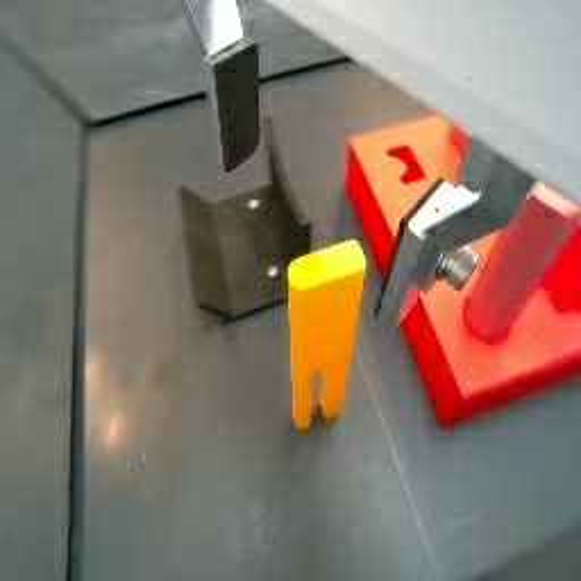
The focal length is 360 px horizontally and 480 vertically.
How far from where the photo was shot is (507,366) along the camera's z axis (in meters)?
0.26

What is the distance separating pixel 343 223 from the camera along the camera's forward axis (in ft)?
1.28

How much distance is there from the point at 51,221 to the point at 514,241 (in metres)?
0.42

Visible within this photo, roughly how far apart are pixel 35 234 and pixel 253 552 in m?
0.31

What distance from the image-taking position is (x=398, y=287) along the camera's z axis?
0.361 feet

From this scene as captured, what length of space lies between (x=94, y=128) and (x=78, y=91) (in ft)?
0.12

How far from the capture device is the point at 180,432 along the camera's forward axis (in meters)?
0.30

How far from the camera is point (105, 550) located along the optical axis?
0.26 m

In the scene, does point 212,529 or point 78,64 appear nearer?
point 212,529

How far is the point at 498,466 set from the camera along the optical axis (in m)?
0.27

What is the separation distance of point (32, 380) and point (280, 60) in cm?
42.8

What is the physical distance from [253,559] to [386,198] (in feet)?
0.84

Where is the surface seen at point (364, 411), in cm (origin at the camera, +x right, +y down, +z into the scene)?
(6.7, 7.5, 29.8)

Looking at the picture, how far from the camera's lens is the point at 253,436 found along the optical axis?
29.2 centimetres

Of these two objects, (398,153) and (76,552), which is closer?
(76,552)

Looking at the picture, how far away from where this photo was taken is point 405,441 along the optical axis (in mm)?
286

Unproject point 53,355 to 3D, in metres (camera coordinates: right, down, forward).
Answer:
(-0.202, 0.041, 0.308)

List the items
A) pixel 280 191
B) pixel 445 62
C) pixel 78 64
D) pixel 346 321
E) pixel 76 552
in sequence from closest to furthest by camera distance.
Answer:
pixel 445 62
pixel 346 321
pixel 76 552
pixel 280 191
pixel 78 64

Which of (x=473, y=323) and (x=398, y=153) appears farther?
(x=398, y=153)

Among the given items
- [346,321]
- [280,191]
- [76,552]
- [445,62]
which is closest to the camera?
[445,62]

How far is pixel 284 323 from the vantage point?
1.110ft

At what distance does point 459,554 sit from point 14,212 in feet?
1.47

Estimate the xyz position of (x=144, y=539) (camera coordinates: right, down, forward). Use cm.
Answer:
(-10.4, 13.8, 26.2)
